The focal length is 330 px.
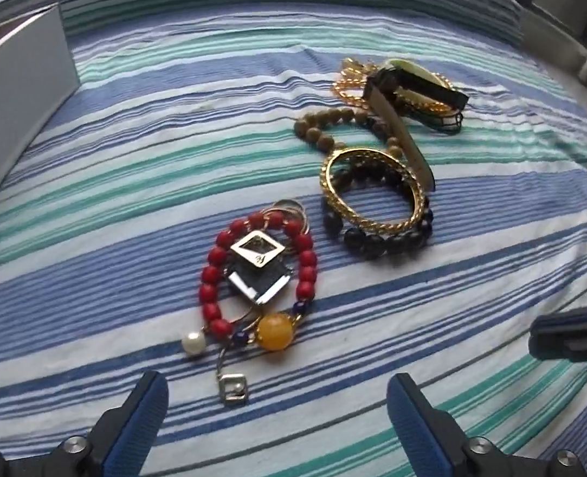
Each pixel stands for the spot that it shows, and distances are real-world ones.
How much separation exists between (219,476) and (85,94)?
1.088 feet

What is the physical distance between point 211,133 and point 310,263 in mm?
126

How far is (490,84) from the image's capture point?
14.25 inches

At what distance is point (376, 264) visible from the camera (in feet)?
0.610

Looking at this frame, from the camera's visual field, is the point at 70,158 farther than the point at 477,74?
No

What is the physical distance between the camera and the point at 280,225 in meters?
0.184

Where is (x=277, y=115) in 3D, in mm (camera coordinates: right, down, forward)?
(-11, -97, 250)

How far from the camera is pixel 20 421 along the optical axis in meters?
0.109

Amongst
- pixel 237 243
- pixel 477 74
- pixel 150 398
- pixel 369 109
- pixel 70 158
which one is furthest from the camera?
pixel 477 74

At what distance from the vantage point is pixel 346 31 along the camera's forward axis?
372 mm

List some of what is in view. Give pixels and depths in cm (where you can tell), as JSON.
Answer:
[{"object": "amber bead", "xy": [276, 333], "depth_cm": 14.7}, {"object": "small buckle charm", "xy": [235, 390], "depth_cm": 13.9}, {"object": "striped sheet", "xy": [495, 233], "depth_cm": 21.4}, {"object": "red bead bracelet", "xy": [213, 276]}, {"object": "pearl", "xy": [193, 345], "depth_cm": 14.4}]

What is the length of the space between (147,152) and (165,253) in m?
0.088

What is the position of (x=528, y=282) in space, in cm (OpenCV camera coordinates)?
(16.8, 2.4, 19.5)

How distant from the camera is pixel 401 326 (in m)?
0.167

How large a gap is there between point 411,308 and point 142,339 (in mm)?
142

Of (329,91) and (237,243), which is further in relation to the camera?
(329,91)

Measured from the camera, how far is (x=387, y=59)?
34.1cm

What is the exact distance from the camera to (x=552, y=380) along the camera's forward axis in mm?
157
